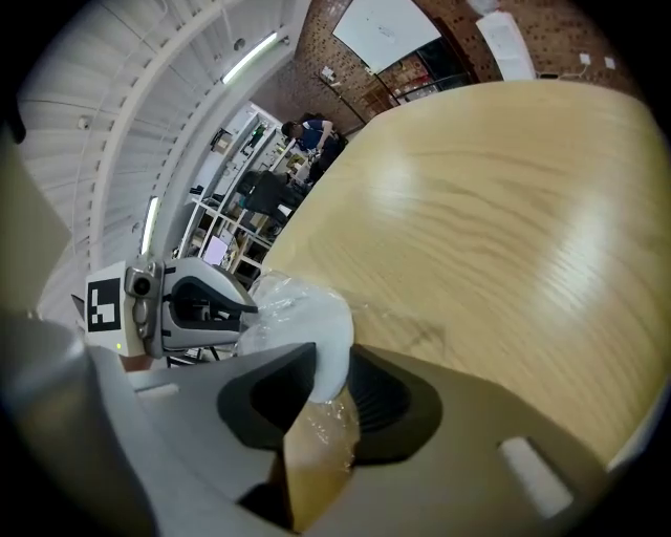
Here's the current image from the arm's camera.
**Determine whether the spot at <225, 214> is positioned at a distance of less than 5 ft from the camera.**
no

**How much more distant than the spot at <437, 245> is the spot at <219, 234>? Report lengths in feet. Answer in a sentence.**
The gap is 8.1 ft.

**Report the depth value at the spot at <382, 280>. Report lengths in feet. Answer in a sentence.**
The depth is 0.4 ft.

